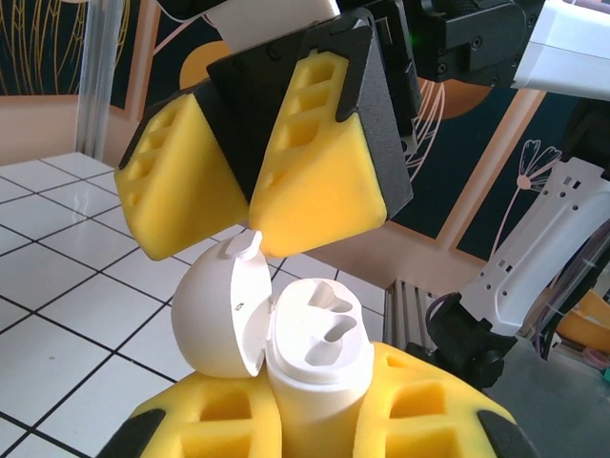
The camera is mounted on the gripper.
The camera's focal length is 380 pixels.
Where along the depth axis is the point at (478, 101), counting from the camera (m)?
0.647

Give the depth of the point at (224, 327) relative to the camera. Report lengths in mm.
62

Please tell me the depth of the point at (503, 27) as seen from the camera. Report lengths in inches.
8.0

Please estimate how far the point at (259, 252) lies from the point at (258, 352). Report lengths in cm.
2.2

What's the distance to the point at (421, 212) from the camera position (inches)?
28.9

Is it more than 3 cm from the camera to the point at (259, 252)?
yes

